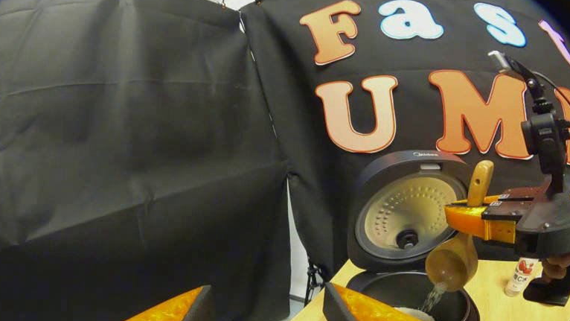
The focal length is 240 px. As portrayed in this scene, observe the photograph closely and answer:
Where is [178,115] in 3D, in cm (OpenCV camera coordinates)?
(-31.8, -16.3, 66.5)

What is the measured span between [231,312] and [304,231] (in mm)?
574

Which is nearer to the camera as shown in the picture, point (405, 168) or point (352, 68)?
point (405, 168)

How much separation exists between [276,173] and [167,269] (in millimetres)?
629

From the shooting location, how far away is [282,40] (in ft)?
3.308

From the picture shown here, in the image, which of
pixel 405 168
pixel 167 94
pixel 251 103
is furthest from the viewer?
pixel 251 103

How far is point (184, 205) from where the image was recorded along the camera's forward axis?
0.620 meters

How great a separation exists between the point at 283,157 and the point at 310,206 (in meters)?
0.292

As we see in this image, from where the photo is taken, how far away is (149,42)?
0.602 metres

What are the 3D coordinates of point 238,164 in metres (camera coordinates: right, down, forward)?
(-0.168, 0.017, 0.850)

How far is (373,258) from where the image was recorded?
1.294 ft

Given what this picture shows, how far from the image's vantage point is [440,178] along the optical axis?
0.990 feet

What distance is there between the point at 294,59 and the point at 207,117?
1.711 ft

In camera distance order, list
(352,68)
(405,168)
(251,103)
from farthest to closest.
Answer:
(251,103) → (352,68) → (405,168)

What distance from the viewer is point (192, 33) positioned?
2.520 feet

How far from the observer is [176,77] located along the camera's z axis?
67.9 centimetres

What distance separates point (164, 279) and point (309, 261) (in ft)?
2.696

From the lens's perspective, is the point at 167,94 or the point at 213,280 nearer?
the point at 167,94

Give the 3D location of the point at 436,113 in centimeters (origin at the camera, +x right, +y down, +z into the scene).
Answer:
(49.2, -18.8, 64.8)

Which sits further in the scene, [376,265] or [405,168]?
[376,265]

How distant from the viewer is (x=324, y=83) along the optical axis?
91.7 cm

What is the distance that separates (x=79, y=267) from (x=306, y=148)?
964 mm

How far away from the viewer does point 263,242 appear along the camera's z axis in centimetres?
97.5
